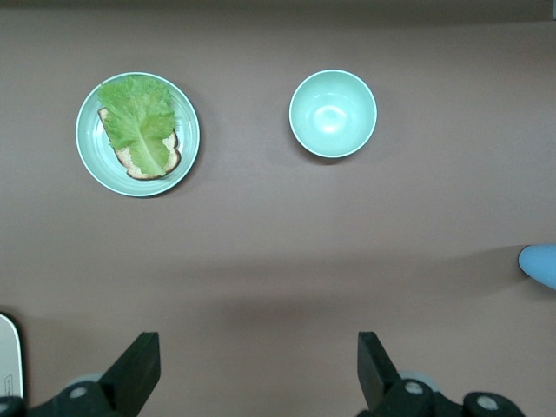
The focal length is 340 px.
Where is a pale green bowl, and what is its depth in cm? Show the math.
Pixel: (333, 106)
Opposite edges: (333, 69), (333, 157)
Apparent size = 157 - 69 = 88 px
Real size ≈ 13.4 cm
Distance from the camera = focal length × real size / apparent size = 340 × 13.4 / 88 = 51.8 cm
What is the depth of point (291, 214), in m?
0.576
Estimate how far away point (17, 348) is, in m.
0.567
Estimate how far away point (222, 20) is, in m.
0.558
